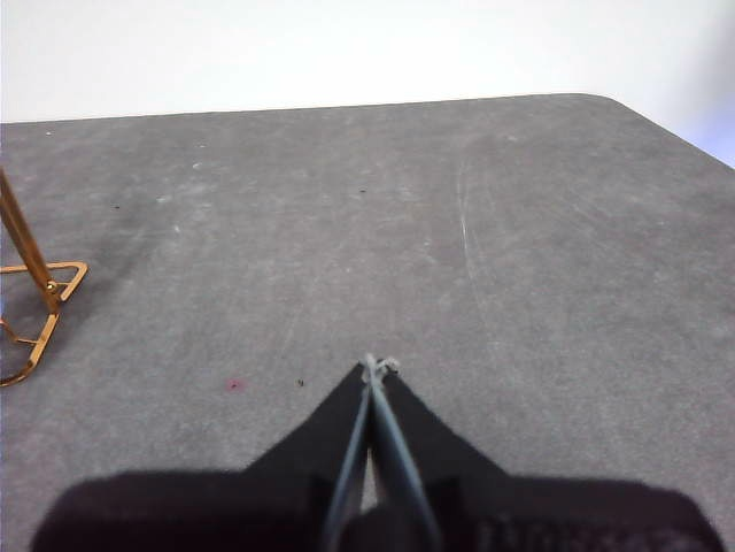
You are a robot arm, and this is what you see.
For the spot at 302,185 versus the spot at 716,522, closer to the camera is the spot at 716,522.
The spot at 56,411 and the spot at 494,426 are 22.8 cm apart.
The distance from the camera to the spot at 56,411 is 27.4 cm.
